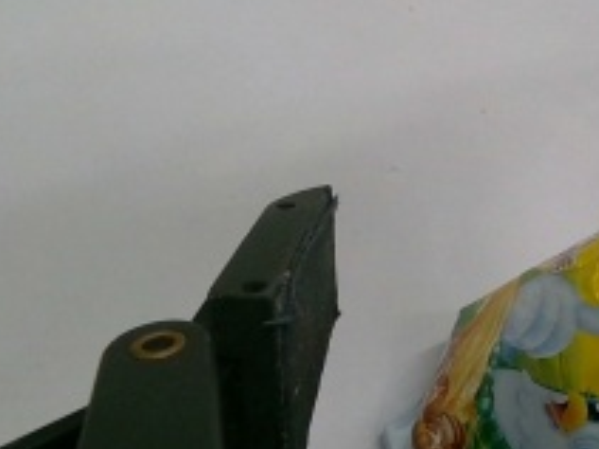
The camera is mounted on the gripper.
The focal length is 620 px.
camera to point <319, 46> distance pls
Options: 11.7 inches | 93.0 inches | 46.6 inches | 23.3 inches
11.7 inches

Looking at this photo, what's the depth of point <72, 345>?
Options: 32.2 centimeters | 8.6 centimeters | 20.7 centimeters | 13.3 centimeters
20.7 centimeters

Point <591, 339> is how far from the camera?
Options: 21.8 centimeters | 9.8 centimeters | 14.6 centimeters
14.6 centimeters

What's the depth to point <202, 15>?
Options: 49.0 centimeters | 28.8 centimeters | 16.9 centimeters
28.8 centimeters

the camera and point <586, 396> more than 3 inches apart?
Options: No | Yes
Yes

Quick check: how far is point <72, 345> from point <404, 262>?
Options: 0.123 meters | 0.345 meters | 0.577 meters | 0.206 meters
0.123 meters

